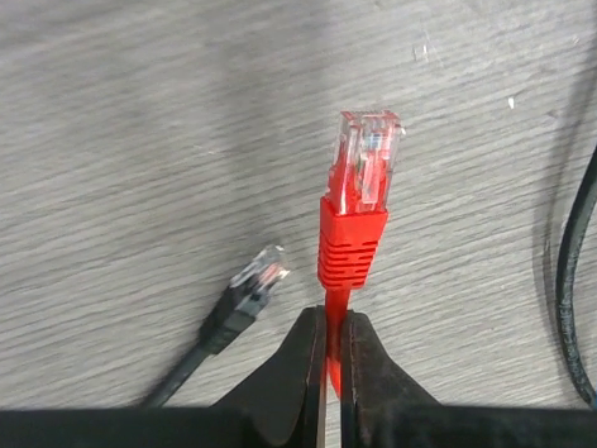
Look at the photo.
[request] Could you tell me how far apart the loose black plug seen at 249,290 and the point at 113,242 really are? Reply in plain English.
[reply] About 4.5 centimetres.
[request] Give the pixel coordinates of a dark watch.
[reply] I'd need a view that shows the dark watch, and this one doesn't.
